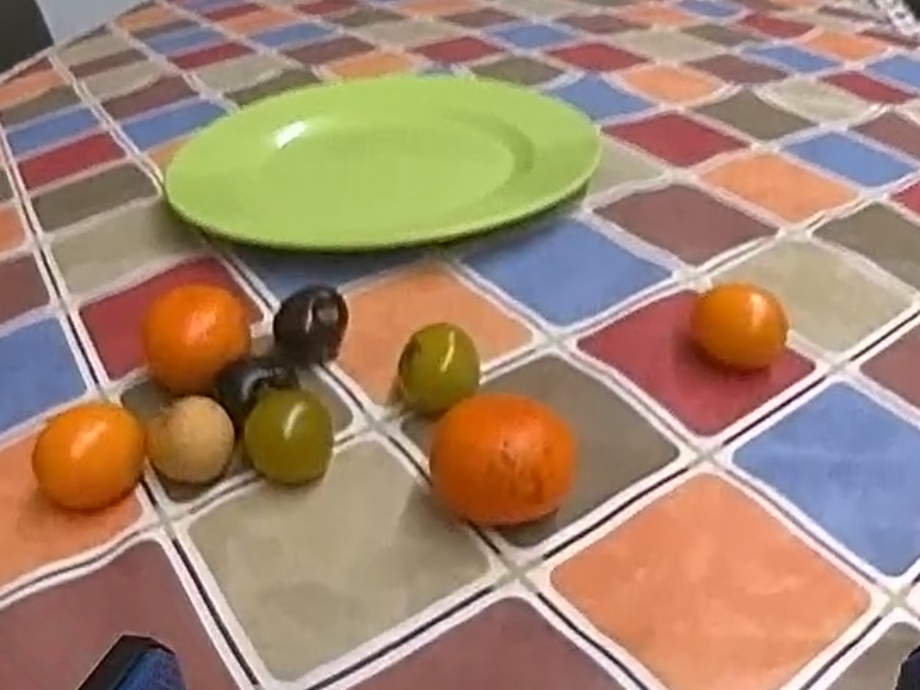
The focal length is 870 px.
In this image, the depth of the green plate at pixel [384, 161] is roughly 43.7 centimeters.
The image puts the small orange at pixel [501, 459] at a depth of 22.6 centimeters.
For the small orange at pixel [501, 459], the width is 3.9 centimeters.
